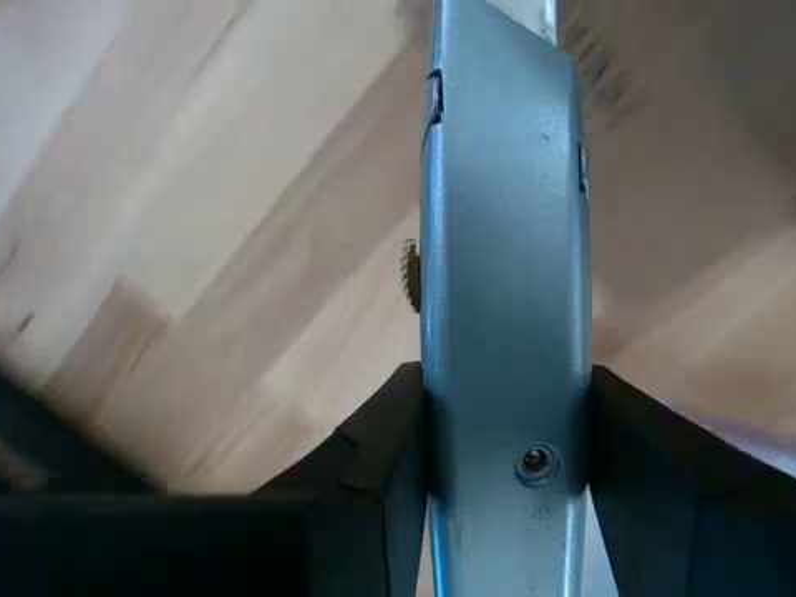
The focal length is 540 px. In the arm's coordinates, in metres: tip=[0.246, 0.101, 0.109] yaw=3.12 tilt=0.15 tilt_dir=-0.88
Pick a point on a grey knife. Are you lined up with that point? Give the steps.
Grey knife: at (499, 284)
Going straight down, the gripper lands at: (508, 391)
Error right in the picture ≈ -0.003 m
Error up in the picture ≈ 0.025 m
Picture right, in the arm's axes = (cos(yaw), sin(yaw)) = (cos(3.12), sin(3.12)) = (-1.000, 0.022)
Picture up, in the arm's axes = (-sin(yaw), cos(yaw)) = (-0.022, -1.000)
Move = error right × picture right + error up × picture up = -0.003 × (-1.000, 0.022) + 0.025 × (-0.022, -1.000) = (0.002, -0.025) m
Goal = tip + move = (0.246, 0.101) + (0.002, -0.025) = (0.248, 0.076) m
Distance to move = √(0.002² + (-0.025)²) = 0.025 m
Lined up (within 0.02 m)? 0.025 ≥ 0.02, so no
